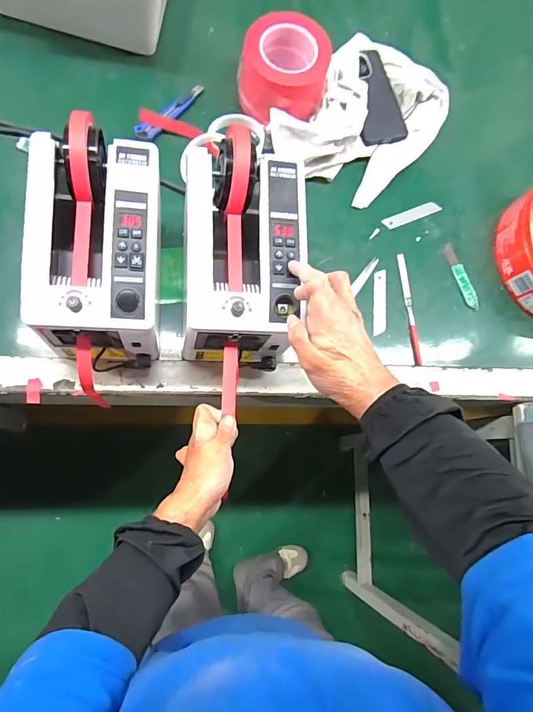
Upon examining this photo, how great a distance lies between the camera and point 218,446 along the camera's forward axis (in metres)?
0.401

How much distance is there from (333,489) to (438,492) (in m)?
0.996

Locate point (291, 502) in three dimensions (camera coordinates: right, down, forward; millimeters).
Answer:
(72, 475, 1238)

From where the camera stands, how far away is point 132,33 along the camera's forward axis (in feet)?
2.033

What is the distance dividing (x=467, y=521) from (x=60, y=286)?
426mm

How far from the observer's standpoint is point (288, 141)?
64.1 centimetres

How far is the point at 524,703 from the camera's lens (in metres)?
0.219

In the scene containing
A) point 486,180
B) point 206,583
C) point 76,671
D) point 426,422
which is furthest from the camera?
point 206,583

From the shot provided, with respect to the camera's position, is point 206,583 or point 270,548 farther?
point 270,548

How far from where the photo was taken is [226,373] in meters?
0.457

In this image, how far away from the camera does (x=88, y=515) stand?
1172 millimetres

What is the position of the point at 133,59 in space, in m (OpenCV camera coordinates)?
(-0.209, -0.442, 0.646)

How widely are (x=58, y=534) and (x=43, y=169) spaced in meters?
1.098

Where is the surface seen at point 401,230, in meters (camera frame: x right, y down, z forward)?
(0.202, -0.187, 0.680)

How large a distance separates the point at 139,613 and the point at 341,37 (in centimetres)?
89.1

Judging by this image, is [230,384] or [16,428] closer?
[230,384]

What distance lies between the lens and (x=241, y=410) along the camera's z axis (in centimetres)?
122.6

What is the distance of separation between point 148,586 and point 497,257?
689mm

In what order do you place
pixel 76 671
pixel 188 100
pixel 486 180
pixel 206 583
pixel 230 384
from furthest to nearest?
pixel 206 583
pixel 486 180
pixel 188 100
pixel 230 384
pixel 76 671

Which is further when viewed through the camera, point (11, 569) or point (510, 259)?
point (11, 569)

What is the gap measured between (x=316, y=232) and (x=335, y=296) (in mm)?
264

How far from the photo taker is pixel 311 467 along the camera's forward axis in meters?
1.272

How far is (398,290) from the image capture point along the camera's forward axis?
2.150 ft
